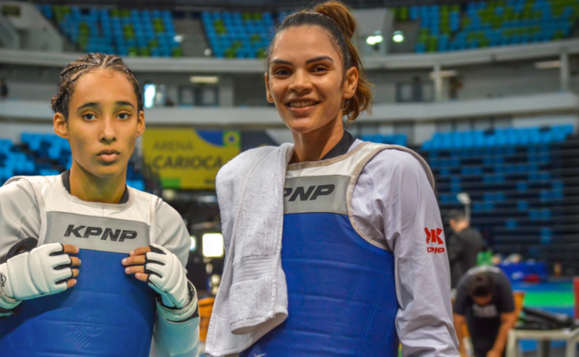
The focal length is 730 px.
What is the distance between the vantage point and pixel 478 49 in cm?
2352

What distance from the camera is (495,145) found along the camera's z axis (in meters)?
21.2

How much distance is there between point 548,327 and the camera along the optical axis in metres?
5.55

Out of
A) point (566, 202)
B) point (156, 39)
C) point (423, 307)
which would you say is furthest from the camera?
point (156, 39)

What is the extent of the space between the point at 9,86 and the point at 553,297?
16208 mm

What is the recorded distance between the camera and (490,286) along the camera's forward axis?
18.4ft

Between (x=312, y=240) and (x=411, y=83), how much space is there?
23.1m

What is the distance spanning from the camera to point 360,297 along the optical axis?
5.10 ft

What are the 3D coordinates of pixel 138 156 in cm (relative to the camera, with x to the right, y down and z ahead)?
(-382, -55, 1842)

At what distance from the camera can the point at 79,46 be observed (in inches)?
923

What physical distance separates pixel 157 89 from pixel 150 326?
22042 millimetres

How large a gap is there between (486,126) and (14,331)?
72.5 feet

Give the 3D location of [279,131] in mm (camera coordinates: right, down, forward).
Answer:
(-304, -1433, 22602)

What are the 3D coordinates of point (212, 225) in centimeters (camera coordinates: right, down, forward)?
(-75, 46, 701)

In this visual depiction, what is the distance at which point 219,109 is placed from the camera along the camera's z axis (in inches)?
889

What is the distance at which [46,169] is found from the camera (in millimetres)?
19991

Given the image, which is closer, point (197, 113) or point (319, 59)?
point (319, 59)

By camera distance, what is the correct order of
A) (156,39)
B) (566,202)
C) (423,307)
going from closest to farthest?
1. (423,307)
2. (566,202)
3. (156,39)

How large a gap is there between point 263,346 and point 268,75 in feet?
2.07

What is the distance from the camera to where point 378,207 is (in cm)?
157

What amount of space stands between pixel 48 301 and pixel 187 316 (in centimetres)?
33

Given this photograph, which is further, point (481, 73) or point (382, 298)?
point (481, 73)

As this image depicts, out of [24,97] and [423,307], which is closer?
[423,307]
